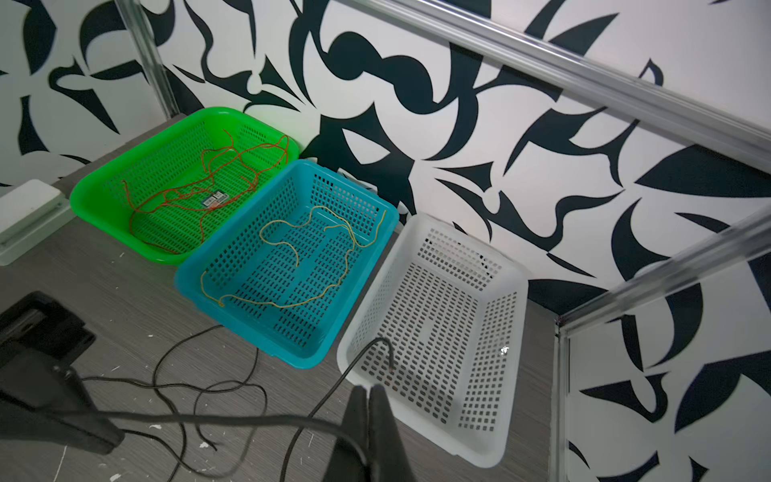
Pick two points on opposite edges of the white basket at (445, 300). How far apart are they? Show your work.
Real size ≈ 26.5 cm
Edge pixels: (367, 292), (516, 375)
Size in pixels = √((516 - 367)² + (375 - 292)²) = 171 px
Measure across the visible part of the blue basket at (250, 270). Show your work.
Real size ≈ 35.1 cm
Edge pixels: (239, 335), (330, 170)
Size in pixels = √((330 - 239)² + (335 - 170)²) = 188 px
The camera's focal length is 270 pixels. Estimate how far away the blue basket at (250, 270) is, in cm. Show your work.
Depth = focal length · real size / size in pixels = 270 · 35.1 / 188 = 50.4 cm
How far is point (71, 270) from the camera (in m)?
0.485
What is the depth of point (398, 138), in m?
0.553
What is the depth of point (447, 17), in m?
0.365
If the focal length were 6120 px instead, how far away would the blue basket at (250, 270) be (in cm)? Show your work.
Depth = focal length · real size / size in pixels = 6120 · 35.1 / 188 = 1142.6 cm
